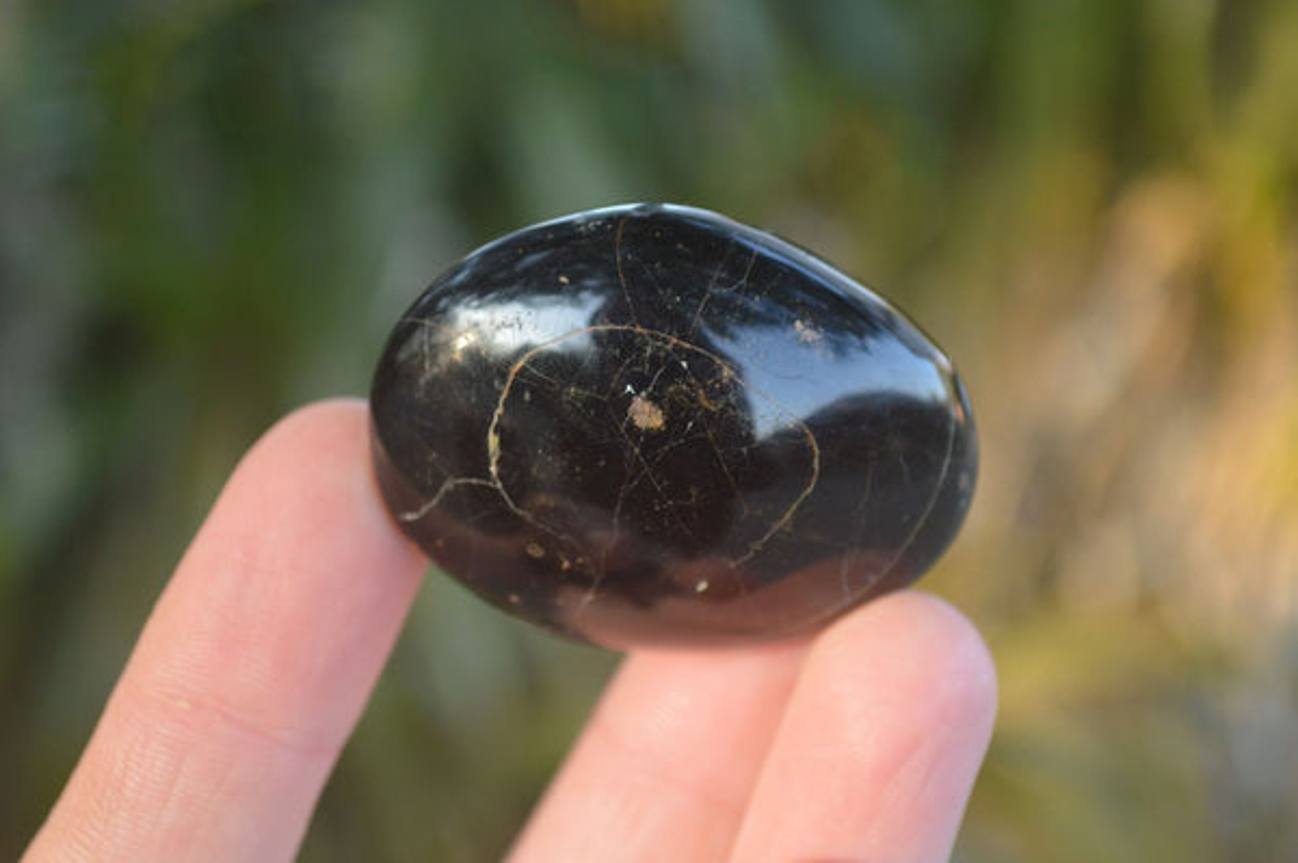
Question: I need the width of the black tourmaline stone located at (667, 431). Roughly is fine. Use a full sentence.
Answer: Measured across, the black tourmaline stone located at (667, 431) comes to 5 centimeters.

